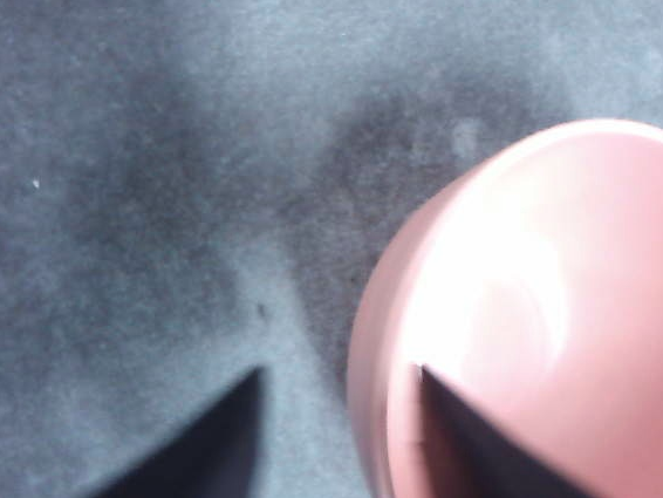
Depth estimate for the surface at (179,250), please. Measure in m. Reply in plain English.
The range from the camera to the surface at (179,250) is 0.14 m.
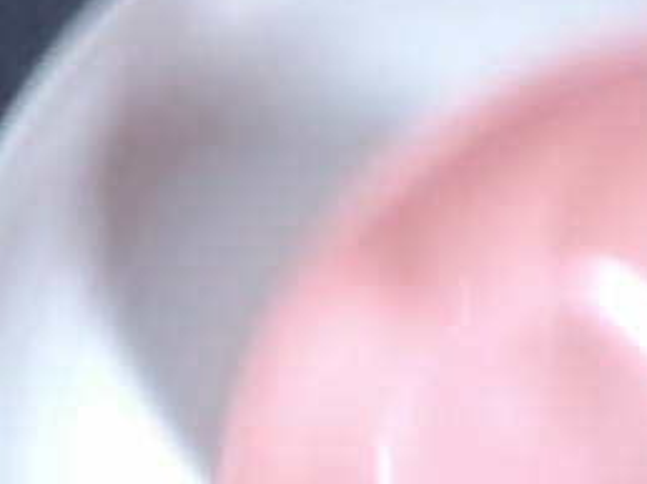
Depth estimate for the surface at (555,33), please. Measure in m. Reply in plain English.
The range from the camera to the surface at (555,33) is 0.18 m.
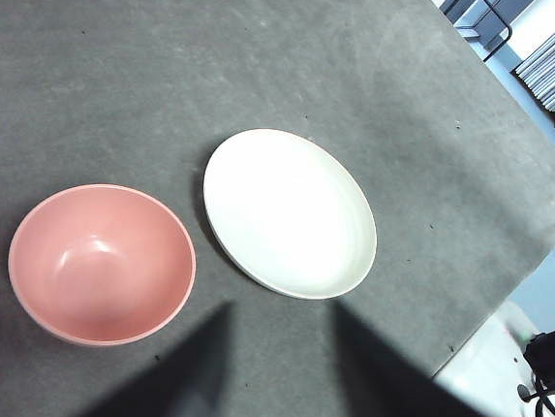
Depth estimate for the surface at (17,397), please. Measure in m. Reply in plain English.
The range from the camera to the surface at (17,397) is 0.29 m.
